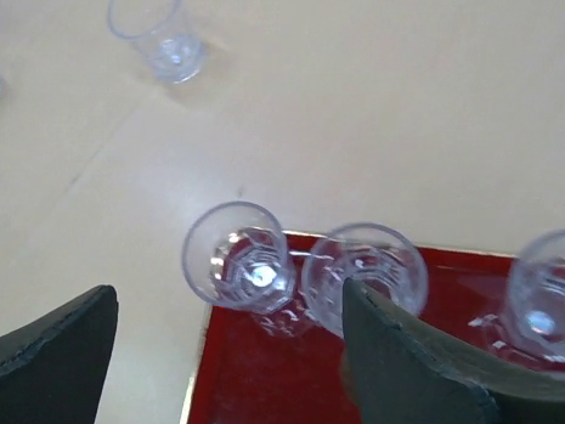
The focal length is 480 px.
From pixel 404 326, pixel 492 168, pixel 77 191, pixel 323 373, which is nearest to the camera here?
pixel 404 326

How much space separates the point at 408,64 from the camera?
0.38 meters

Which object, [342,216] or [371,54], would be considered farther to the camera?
[371,54]

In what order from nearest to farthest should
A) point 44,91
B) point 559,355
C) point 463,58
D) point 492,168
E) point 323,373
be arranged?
point 559,355
point 323,373
point 492,168
point 463,58
point 44,91

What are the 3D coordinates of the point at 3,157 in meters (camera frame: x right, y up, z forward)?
(-0.269, 0.053, 0.443)

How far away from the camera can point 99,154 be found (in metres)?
0.42

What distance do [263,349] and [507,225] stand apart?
178 mm

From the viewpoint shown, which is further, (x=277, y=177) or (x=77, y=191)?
(x=77, y=191)

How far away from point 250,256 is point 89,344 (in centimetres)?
22.0

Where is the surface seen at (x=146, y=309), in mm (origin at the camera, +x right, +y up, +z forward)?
(-103, -74, 355)

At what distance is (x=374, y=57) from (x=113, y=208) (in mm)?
243

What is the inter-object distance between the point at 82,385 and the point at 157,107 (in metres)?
0.34

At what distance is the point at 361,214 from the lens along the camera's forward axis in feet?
1.12

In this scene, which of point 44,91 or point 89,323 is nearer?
point 89,323

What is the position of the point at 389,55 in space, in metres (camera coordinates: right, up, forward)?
(0.082, 0.121, 0.383)

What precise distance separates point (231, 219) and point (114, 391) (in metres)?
0.15

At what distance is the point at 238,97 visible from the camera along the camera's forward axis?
1.317 ft

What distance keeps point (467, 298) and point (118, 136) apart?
0.31 metres

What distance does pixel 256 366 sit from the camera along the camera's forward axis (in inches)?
12.55

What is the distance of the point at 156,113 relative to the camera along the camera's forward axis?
1.366 ft

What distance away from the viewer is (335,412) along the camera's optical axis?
299 mm

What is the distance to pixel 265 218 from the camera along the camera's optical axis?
34.6 centimetres

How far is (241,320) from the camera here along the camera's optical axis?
33.2 cm
